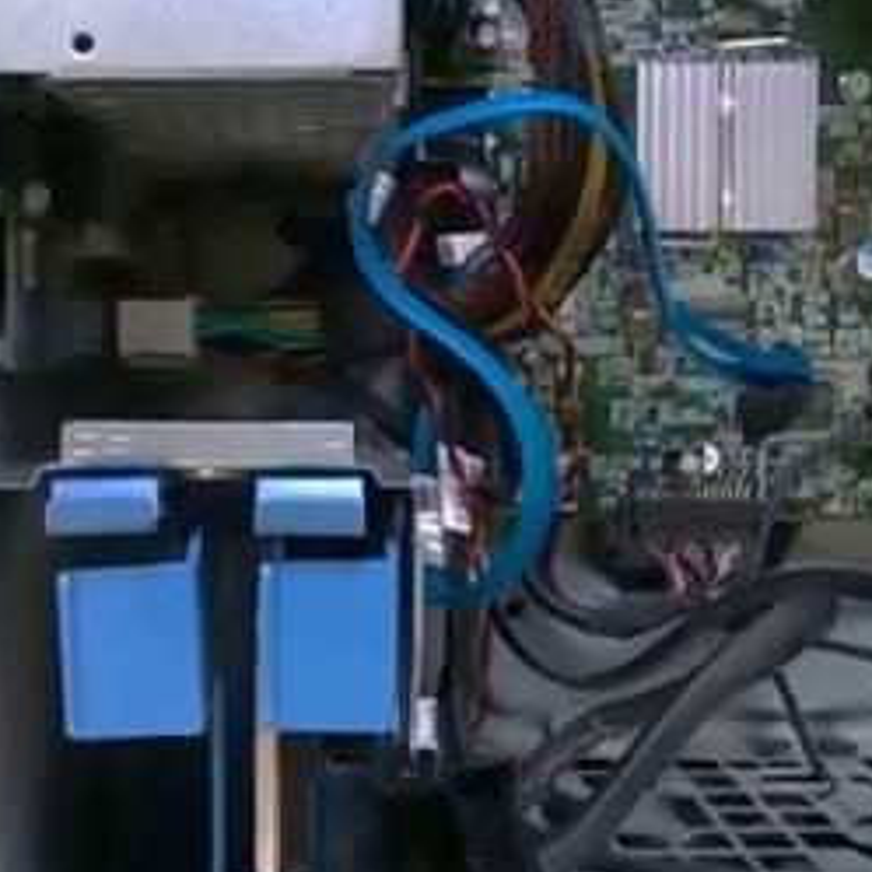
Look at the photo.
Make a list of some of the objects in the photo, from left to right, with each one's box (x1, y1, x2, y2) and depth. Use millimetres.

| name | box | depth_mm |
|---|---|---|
| blue plastic latch | [46, 476, 165, 539] | 204 |
| blue plastic latch | [56, 536, 207, 742] | 210 |
| blue plastic latch | [252, 476, 403, 735] | 209 |
| black cable | [438, 609, 476, 767] | 282 |
| black cable | [490, 602, 683, 693] | 344 |
| black cable | [515, 630, 728, 812] | 354 |
| black cable | [525, 543, 697, 641] | 342 |
| silver heatsink | [634, 53, 823, 235] | 336 |

